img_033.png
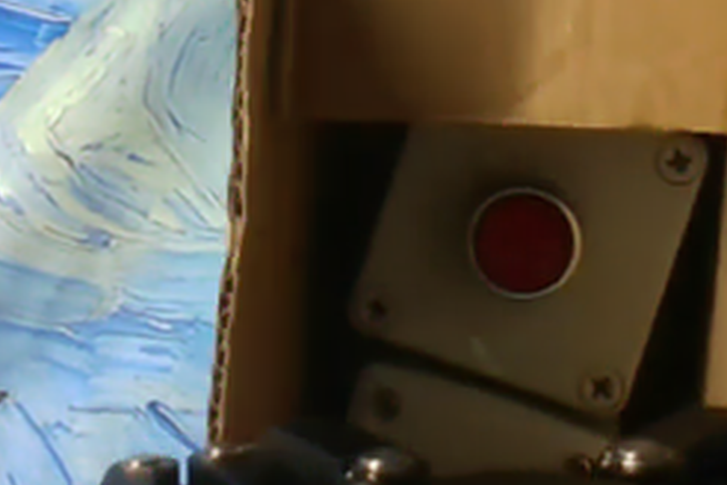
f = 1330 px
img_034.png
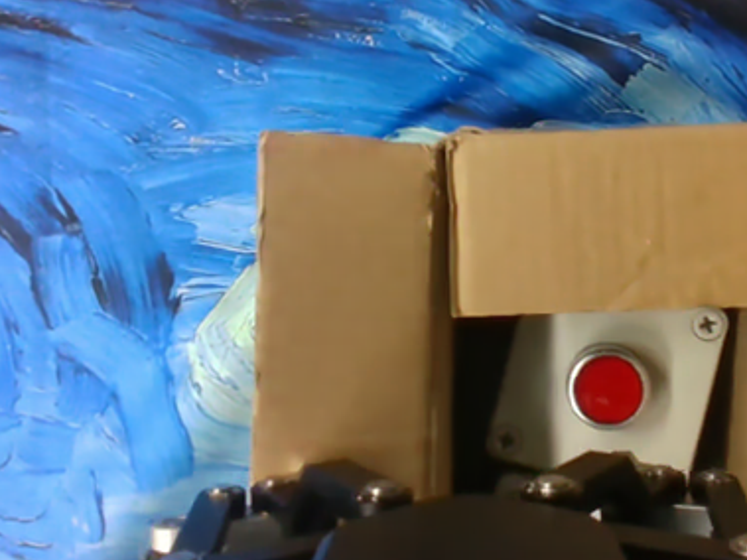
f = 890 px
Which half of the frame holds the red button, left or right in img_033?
Right
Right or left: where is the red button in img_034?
Right
